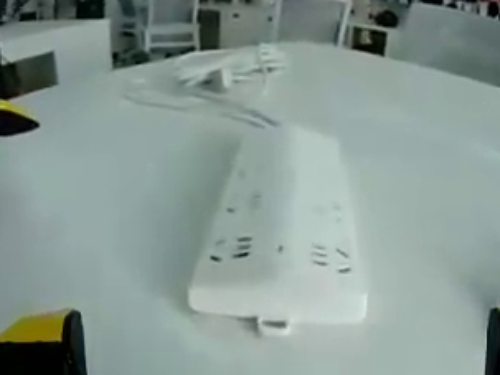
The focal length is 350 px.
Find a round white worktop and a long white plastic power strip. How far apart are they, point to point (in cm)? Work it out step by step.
Round white worktop: pixel (89, 318), depth ≈ 15.6 cm
Long white plastic power strip: pixel (276, 225), depth ≈ 19.4 cm
Difference across the image ≈ 11.2 cm
Depth difference = 19.4 - 15.6 = 3.8 cm
Total distance = √(difference across the image² + depth difference²) = √(11.2² + 3.8²) = 11.8 cm
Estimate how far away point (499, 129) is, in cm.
49.9
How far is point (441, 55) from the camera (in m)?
1.12
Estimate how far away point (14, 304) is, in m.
0.15
